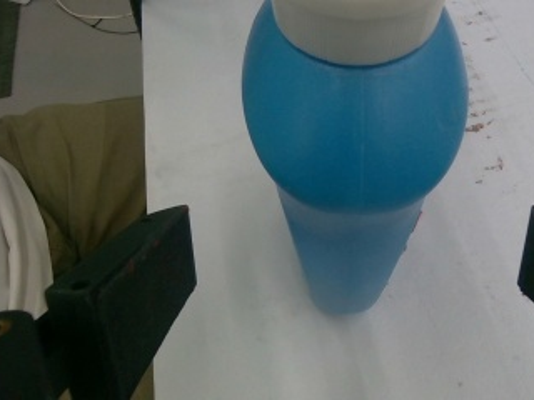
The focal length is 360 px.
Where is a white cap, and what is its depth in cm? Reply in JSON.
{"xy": [354, 32], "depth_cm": 5.8}
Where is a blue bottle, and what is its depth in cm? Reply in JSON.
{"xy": [354, 79], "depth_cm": 6.5}
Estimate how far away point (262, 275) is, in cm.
22.4
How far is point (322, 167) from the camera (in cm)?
7.1
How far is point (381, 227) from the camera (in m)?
0.088
